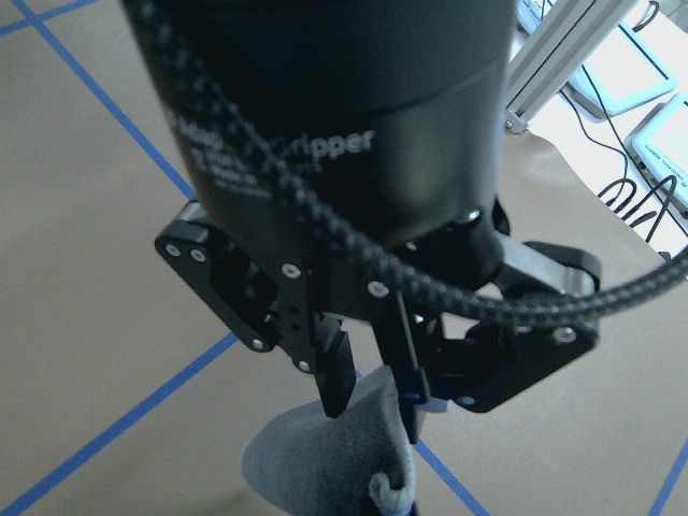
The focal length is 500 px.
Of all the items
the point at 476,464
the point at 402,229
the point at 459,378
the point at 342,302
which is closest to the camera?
the point at 402,229

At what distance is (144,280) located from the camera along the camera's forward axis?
0.443 meters

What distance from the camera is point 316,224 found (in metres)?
0.103

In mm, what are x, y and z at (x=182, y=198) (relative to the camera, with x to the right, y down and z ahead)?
(-159, -57, 486)

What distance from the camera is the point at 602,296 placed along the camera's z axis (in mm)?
122

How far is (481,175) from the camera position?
0.111m

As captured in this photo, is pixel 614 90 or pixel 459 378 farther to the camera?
pixel 614 90

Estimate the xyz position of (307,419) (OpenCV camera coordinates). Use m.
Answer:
(-0.019, 0.085, 0.259)

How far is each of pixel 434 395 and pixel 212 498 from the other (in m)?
0.287

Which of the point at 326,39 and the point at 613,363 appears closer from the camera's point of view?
the point at 326,39

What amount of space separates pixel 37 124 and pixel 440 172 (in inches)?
19.78

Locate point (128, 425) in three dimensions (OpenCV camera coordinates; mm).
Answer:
(-172, 134, 394)

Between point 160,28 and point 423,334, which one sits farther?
point 423,334

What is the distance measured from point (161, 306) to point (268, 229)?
354 millimetres

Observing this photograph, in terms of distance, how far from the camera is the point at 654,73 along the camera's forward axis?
90.7cm

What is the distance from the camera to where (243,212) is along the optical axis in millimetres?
115

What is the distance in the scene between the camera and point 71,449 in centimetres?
37.7

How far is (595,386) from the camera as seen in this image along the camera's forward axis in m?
0.521

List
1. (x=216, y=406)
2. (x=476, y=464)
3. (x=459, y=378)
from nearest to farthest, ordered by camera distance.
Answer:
(x=459, y=378) < (x=216, y=406) < (x=476, y=464)

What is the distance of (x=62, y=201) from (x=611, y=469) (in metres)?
0.581

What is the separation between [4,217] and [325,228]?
44.3 centimetres

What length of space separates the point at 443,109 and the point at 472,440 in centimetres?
43.1

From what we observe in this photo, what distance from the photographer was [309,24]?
80 millimetres
